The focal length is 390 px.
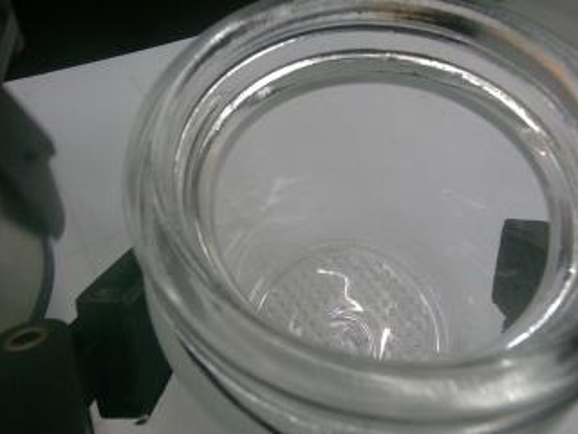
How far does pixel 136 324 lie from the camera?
0.07 m

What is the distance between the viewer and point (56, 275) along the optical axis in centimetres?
25.7

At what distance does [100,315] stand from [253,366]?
0.03 metres

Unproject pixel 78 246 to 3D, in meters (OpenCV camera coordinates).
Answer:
(-0.139, 0.020, 0.272)

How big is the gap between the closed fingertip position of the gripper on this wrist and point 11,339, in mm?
78

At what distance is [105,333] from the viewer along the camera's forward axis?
0.222ft

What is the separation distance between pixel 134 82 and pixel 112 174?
13.6 cm

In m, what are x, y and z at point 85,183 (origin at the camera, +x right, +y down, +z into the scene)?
(-0.155, -0.026, 0.312)

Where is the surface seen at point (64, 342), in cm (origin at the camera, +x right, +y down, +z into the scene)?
(-3.4, 1.9, 6.2)

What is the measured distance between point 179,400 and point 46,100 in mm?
324

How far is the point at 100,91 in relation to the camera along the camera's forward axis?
1.293 feet

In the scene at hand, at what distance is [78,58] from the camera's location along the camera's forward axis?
43.9cm

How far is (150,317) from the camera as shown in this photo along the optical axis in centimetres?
7.4

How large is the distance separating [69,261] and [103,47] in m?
0.29

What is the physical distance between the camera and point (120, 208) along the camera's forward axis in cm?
29.4

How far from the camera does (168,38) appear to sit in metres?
0.47

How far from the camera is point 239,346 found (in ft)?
0.20

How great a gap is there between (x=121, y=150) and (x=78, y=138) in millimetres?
45

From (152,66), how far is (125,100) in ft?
0.22
